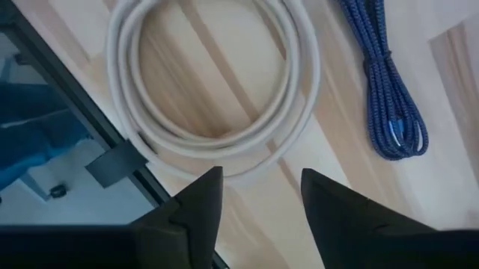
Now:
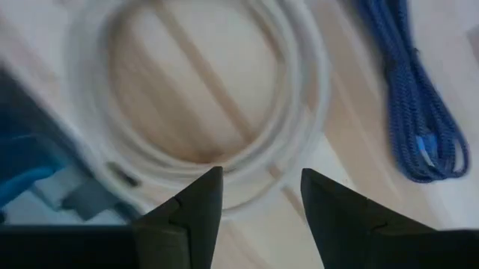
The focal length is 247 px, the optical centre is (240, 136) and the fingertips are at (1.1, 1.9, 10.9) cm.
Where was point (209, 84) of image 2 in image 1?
[223, 72]
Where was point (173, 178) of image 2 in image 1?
[188, 148]
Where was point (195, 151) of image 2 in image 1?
[208, 126]
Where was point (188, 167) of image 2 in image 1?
[201, 140]
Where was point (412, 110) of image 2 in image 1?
[386, 100]
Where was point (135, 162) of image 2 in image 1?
[158, 133]
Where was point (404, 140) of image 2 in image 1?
[379, 124]
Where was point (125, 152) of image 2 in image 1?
[150, 125]
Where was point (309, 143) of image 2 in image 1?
[301, 123]
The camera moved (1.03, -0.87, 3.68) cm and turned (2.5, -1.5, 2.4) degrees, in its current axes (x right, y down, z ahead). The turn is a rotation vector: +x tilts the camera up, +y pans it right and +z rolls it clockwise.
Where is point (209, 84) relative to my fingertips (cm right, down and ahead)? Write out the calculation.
In image 1: (223, 72)
Lens distortion: small
Without the rotation = (223, 72) rotated by (-2.5, 1.5, -2.4) degrees = (227, 84)
Parallax in x = 227 - 209 = 18 px
Pixels from centre = 227 - 240 = -13 px
Depth = (focal length × move right - pixels from centre × move ahead) / parallax = (247 × 1.03 - (-13) × 3.68) / 18 = (254.41 - (-47.84)) / 18 = 302.25 / 18 = 16.8 cm
Right of the camera = (x - centre x) × depth / focal length = (209 - 240) × 16.8 / 247 = -2.1 cm
Down from the camera = (y - centre y) × depth / focal length = (84 - 136) × 16.8 / 247 = -3.5 cm
From the fingertips = (right, down, depth) - fingertips = (-2.1, -3.5, 16.8) - (1.1, 1.9, 10.9) = (-3.2, -5.4, 5.9) cm
If I closed now, would that point be between the fingertips? no
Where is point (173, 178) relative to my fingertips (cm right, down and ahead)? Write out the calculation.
In image 1: (188, 148)
Lens distortion: small
Without the rotation = (188, 148) rotated by (-2.5, 1.5, -2.4) degrees = (195, 161)
Parallax in x = 195 - 173 = 22 px
Pixels from centre = 195 - 240 = -45 px
Depth = (focal length × move right - pixels from centre × move ahead) / parallax = (247 × 1.03 - (-45) × 3.68) / 22 = (254.41 - (-165.6)) / 22 = 420.01 / 22 = 19.1 cm
Right of the camera = (x - centre x) × depth / focal length = (173 - 240) × 19.1 / 247 = -5.2 cm
Down from the camera = (y - centre y) × depth / focal length = (178 - 136) × 19.1 / 247 = 3.2 cm
From the fingertips = (right, down, depth) - fingertips = (-5.2, 3.2, 19.1) - (1.1, 1.9, 10.9) = (-6.3, 1.3, 8.2) cm
If I closed now, would that point be between the fingertips? no
